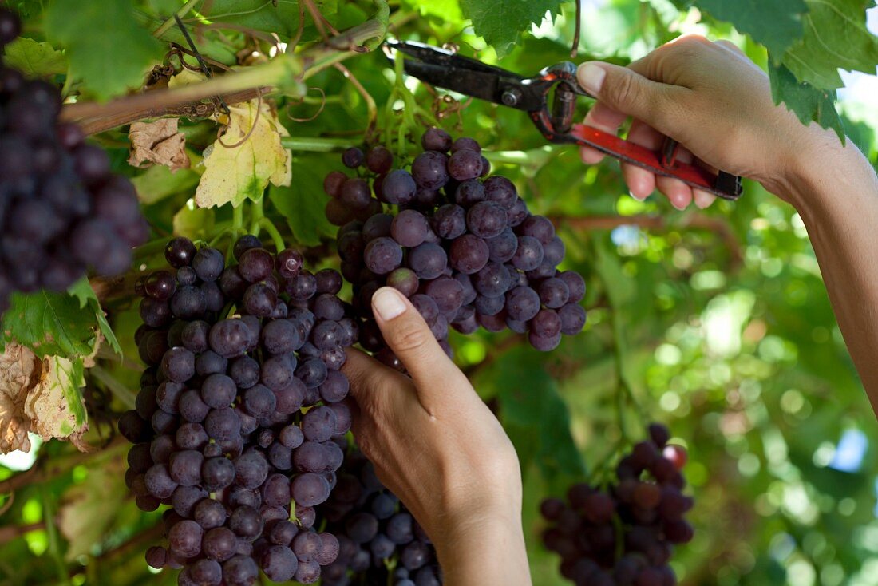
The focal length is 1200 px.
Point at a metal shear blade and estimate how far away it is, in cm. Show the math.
Location: (458, 73)
Opposite edges: (385, 49), (539, 104)
Apparent size = sqrt((539 - 385)^2 + (104 - 49)^2) = 164 px
Real size ≈ 8.4 cm
Distance = focal length * real size / apparent size = 1200 * 8.4 / 164 = 61.5 cm
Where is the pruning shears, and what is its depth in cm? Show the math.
Location: (553, 110)
Opposite edges: (387, 41), (740, 192)
Apparent size = sqrt((740 - 387)^2 + (192 - 41)^2) = 384 px
Real size ≈ 19.9 cm
Distance = focal length * real size / apparent size = 1200 * 19.9 / 384 = 62.2 cm
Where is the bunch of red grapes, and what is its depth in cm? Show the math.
Location: (450, 246)
Opposite edges: (327, 176), (584, 320)
Apparent size = sqrt((584 - 327)^2 + (320 - 176)^2) = 295 px
Real size ≈ 13.6 cm
Distance = focal length * real size / apparent size = 1200 * 13.6 / 295 = 55.3 cm
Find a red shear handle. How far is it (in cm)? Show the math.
Location: (655, 163)
Opposite edges: (571, 129), (739, 192)
Apparent size = sqrt((739 - 571)^2 + (192 - 129)^2) = 179 px
Real size ≈ 9.8 cm
Distance = focal length * real size / apparent size = 1200 * 9.8 / 179 = 65.7 cm
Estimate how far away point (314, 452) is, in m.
0.526
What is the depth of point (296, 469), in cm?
53.0
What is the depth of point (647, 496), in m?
0.725
